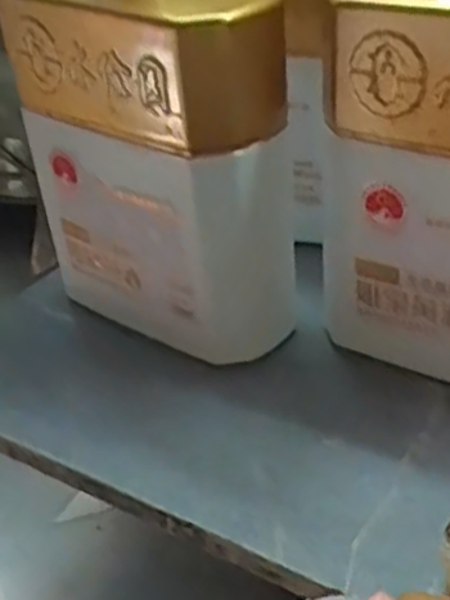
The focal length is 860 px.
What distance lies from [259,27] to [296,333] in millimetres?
129

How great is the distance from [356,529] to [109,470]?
0.095m

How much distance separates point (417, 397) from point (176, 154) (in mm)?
126

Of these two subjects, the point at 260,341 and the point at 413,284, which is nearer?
the point at 413,284

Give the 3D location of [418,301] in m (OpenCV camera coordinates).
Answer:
(0.072, 0.000, 0.317)

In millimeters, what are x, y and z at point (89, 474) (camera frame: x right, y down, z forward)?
(-50, 64, 311)

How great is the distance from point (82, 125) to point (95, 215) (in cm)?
3.8

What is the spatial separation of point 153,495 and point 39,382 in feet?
0.284

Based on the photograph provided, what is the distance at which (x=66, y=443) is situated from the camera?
0.325 metres

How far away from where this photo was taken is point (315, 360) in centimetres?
35.0

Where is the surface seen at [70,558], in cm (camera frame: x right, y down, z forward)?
(-7.9, 13.2, 43.2)

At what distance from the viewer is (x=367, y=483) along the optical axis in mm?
285

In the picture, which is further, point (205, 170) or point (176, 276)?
point (176, 276)

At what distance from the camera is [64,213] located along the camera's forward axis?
1.187 feet

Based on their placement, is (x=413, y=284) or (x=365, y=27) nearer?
(x=365, y=27)

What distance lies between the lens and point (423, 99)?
276 mm

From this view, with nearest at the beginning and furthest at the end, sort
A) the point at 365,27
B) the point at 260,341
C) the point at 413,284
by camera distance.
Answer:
the point at 365,27, the point at 413,284, the point at 260,341

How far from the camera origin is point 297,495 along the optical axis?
285 millimetres

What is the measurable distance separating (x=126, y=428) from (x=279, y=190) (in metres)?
0.107

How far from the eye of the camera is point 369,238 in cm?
31.5

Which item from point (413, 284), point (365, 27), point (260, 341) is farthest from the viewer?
point (260, 341)

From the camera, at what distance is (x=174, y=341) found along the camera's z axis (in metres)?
0.349

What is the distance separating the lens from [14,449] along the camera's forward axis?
32.7cm
